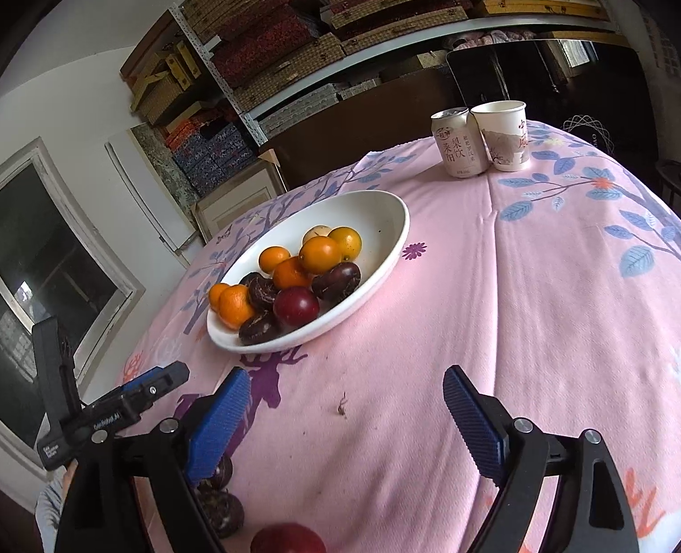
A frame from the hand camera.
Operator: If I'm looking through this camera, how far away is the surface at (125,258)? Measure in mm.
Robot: 1098 millimetres from the camera.
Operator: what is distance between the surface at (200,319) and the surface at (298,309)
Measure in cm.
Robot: Around 25.6 centimetres.
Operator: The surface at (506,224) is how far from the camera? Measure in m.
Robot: Roughly 0.219 metres.
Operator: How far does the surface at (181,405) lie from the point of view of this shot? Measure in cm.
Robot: Depth: 25.5 centimetres.
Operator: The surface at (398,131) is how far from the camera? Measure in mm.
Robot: Its depth is about 992 millimetres.
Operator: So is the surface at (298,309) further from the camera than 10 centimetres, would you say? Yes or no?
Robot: yes
